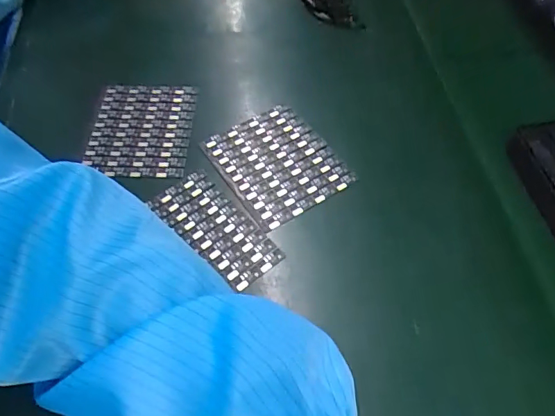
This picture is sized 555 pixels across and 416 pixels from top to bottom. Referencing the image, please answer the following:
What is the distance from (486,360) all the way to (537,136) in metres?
0.18

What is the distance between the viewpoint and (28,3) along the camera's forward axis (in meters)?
0.48

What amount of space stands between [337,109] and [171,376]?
0.33 metres

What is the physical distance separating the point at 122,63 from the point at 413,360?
0.42 m

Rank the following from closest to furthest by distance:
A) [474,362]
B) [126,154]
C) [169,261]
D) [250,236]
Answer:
[169,261]
[474,362]
[250,236]
[126,154]

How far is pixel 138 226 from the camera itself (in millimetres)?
252

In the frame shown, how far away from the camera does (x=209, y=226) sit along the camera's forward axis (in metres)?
0.33

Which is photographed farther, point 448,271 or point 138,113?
point 138,113

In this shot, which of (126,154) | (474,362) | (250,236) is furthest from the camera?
(126,154)

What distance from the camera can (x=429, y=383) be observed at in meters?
0.27

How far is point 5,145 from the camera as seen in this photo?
257 millimetres

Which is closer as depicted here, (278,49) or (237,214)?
(237,214)

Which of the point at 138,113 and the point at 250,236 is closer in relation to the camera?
the point at 250,236

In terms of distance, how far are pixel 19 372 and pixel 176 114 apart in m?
0.23

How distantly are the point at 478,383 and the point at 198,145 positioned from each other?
0.26 meters

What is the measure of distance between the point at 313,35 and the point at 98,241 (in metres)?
0.32

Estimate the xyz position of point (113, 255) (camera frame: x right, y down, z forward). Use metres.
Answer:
(-0.082, 0.024, 0.232)

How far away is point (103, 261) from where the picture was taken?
230mm

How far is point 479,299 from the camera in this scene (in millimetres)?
292

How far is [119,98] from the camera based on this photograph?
406 mm

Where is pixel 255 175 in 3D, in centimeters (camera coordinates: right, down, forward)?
(-1.7, -2.5, 35.4)

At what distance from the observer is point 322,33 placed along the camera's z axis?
0.46 meters

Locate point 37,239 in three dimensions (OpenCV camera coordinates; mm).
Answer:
(-125, 16, 240)
